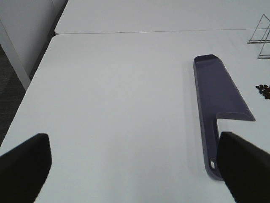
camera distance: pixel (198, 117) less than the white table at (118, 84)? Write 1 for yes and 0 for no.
1
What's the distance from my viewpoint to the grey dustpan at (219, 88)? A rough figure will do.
493 mm.
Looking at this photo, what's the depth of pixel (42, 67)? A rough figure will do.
559 mm.
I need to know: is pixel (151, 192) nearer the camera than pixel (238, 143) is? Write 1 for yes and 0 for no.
0
